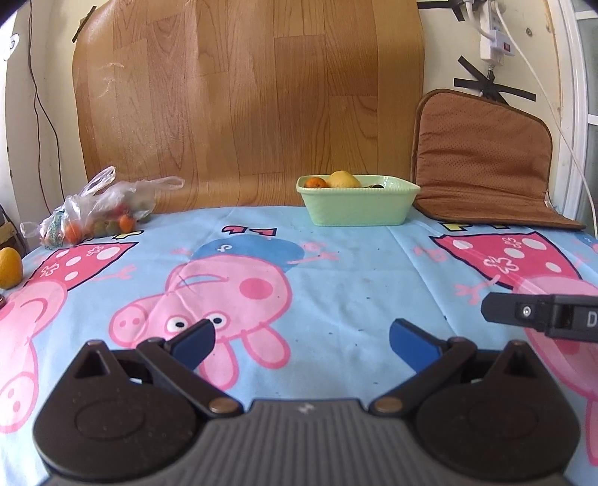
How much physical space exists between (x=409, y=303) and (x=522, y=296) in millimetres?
101

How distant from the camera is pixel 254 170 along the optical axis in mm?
505

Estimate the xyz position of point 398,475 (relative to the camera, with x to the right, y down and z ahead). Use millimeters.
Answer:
(16, 39, 36)

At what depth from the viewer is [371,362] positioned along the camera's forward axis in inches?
6.23

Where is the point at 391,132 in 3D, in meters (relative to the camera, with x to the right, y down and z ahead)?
(0.156, -0.230, 0.461)

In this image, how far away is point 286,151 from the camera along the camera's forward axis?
0.486 m

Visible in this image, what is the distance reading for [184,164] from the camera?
49.8 centimetres

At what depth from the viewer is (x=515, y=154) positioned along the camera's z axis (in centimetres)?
43.2

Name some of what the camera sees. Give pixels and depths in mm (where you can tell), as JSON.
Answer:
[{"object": "green dish", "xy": [359, 204], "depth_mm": 345}, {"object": "loose orange fruit", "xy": [9, 267]}, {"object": "leaning wood-grain board", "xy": [247, 101], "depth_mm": 431}, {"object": "brown cushion", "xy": [482, 165], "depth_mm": 456}]

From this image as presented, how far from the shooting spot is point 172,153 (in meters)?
0.487

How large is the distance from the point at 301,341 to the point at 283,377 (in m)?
0.032

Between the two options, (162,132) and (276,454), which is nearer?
(276,454)

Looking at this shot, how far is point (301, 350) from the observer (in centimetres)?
17.1

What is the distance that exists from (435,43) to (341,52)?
0.193m

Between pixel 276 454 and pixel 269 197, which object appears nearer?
pixel 276 454

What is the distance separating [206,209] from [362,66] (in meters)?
0.376

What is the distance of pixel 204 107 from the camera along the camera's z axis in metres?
0.438

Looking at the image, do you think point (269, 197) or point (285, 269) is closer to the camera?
point (285, 269)
